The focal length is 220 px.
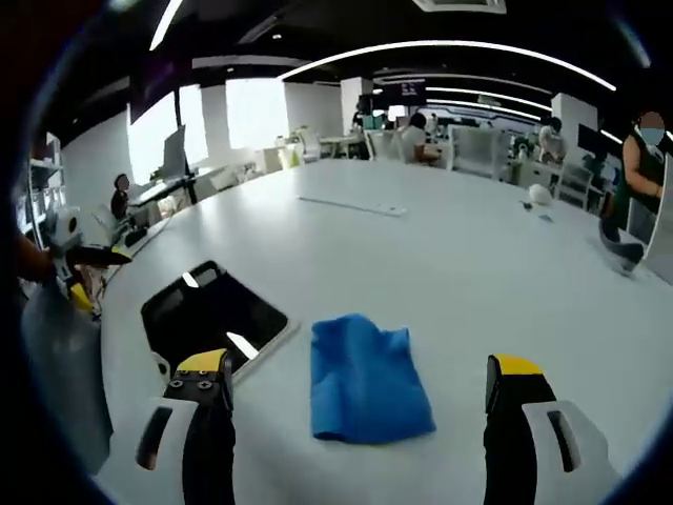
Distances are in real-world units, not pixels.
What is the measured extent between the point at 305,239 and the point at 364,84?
6604 millimetres

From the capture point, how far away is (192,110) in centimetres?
304.1

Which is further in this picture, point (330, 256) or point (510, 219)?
point (510, 219)

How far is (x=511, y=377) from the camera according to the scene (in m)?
0.070

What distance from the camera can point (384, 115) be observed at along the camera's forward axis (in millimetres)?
3457

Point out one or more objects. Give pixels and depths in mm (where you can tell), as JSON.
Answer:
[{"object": "blue cloth", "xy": [366, 377], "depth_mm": 148}, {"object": "thin flat strip", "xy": [352, 205], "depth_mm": 493}, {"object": "mirror", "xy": [211, 310]}]

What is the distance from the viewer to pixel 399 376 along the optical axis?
0.152 metres

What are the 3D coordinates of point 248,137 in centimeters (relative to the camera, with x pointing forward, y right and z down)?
(426.0, -239.6, -283.1)

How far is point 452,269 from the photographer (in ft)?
0.911

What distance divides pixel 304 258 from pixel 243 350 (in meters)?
0.169

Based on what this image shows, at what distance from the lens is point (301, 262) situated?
312 millimetres

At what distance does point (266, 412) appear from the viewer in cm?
13.5

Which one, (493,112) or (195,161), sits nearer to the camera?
(195,161)

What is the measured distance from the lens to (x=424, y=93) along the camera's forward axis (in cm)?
202.3

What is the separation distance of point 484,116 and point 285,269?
21.220 ft

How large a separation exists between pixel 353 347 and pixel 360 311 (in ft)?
0.203

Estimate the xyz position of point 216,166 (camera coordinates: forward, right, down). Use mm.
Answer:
(3969, -2989, -2021)

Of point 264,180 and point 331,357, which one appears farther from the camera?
point 264,180
